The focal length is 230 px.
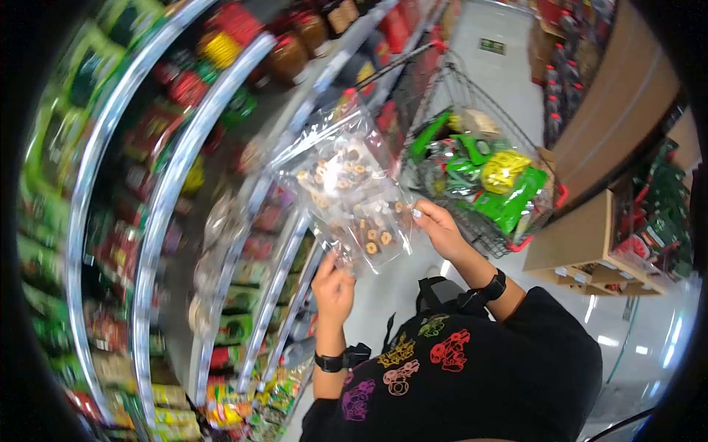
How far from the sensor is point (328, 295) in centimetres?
32.2

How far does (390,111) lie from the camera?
1.095 m

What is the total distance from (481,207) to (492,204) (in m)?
0.036

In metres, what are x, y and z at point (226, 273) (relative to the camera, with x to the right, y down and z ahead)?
(-0.382, 0.149, 0.543)

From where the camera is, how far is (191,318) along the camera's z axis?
46.0 cm

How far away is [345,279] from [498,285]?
0.831ft

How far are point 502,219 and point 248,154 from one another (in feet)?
2.350

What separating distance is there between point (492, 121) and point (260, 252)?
3.204ft

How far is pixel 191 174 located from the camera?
61.8 centimetres

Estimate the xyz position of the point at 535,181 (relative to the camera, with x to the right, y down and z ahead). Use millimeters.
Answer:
(548, -122, 558)

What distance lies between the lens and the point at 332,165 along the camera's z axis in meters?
0.298

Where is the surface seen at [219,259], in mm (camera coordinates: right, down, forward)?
(-375, 103, 508)

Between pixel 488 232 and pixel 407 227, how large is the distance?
1.906 feet

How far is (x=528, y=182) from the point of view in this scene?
0.555 m

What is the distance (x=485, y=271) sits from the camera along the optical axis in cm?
32.2

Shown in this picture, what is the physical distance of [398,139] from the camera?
1260 millimetres

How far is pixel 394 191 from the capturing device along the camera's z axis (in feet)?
1.050

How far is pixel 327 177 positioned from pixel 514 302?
1.251ft
